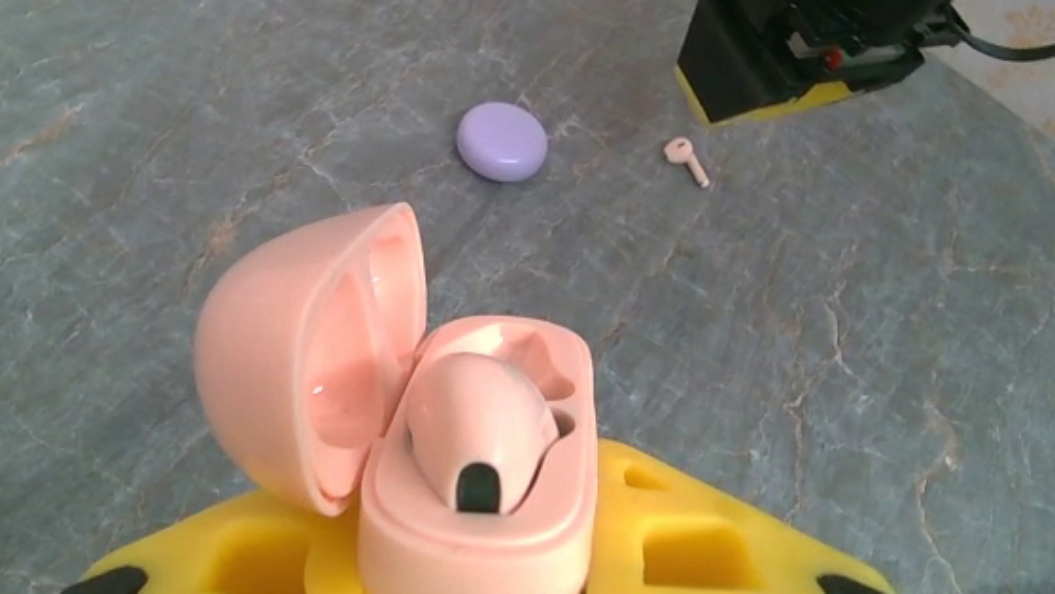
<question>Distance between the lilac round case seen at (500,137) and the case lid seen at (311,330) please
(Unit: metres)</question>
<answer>0.329 metres</answer>
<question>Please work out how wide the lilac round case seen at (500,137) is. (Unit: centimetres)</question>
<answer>4.8 centimetres</answer>
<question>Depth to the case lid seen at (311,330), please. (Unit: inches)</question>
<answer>2.7 inches</answer>
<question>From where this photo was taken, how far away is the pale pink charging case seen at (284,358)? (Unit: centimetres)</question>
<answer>6.5 centimetres</answer>
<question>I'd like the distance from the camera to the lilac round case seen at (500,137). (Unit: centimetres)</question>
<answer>39.1 centimetres</answer>
